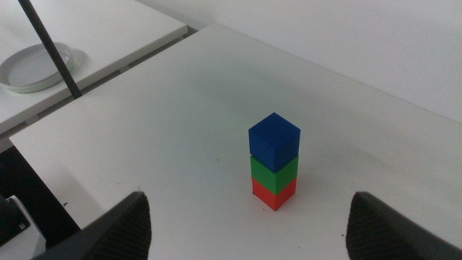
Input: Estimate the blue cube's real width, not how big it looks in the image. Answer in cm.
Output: 6.6 centimetres
